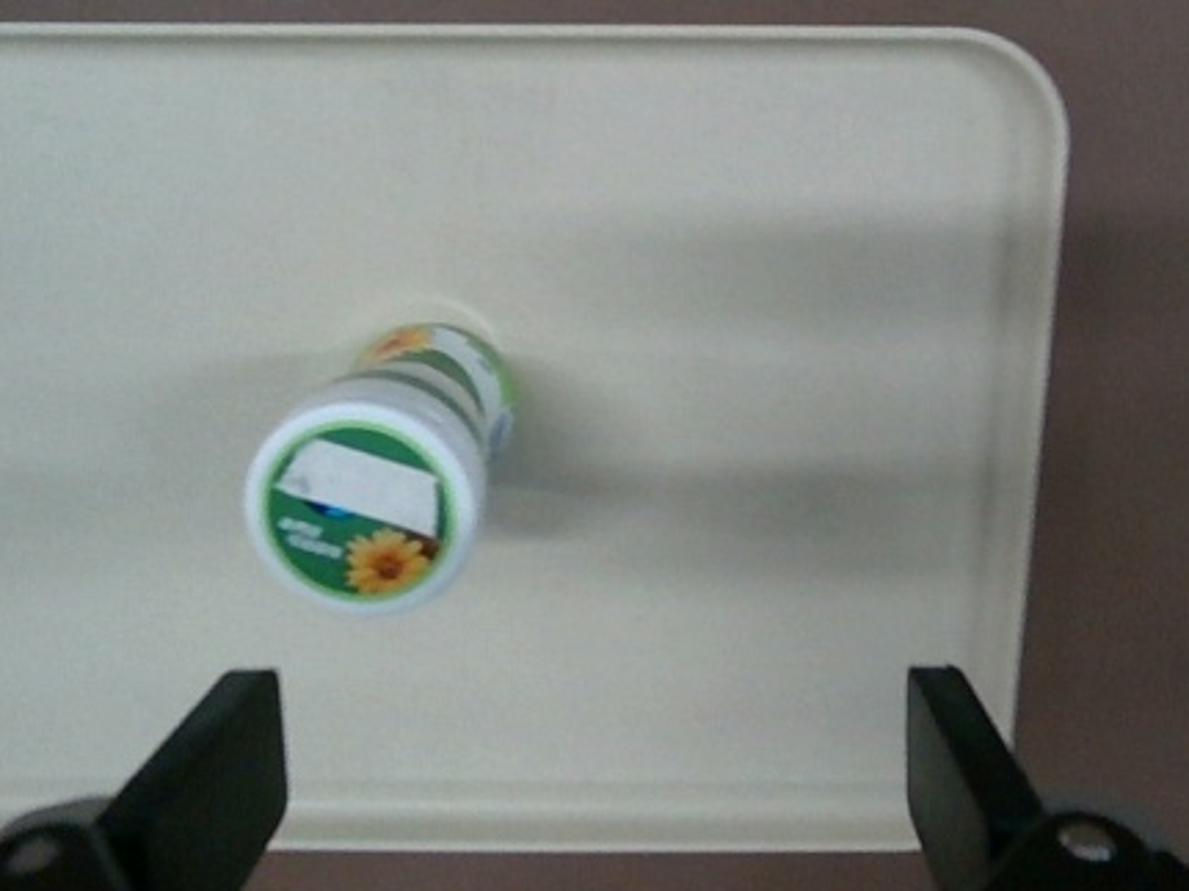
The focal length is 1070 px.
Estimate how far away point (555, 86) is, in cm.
30.9
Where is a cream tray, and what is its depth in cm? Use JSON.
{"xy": [740, 175], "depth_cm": 31.5}
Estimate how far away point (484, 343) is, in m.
0.323
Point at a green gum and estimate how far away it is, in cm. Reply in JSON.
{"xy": [373, 500], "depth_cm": 24.6}
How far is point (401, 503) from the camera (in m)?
0.246
